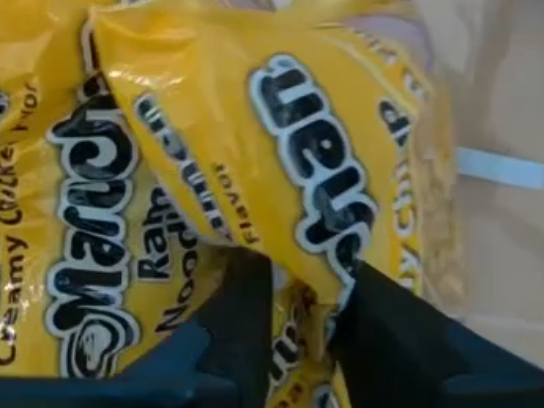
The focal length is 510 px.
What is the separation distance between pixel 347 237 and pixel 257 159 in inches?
0.77

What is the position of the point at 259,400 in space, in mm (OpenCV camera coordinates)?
(-2, 28, 73)

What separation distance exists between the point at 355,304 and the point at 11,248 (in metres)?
0.07

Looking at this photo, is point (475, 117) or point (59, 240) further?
point (475, 117)

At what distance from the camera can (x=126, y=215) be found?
0.10 metres

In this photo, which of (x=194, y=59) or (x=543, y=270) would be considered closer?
(x=194, y=59)

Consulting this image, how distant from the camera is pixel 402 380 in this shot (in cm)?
6.8

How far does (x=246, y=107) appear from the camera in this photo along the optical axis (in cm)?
8.4

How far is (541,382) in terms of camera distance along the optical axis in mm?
58

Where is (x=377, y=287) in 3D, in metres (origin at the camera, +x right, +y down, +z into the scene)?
(0.018, 0.014, 0.087)

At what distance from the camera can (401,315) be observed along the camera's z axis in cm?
7.7

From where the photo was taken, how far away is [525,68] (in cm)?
17.6

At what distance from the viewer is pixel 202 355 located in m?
0.06

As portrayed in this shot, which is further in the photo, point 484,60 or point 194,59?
point 484,60

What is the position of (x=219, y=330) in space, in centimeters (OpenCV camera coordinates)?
(-0.7, 1.7, 7.1)

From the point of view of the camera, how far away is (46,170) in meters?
0.10

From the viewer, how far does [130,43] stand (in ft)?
0.28

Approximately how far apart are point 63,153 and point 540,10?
0.16 meters

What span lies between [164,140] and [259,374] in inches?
1.56

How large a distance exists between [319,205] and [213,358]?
0.107 ft
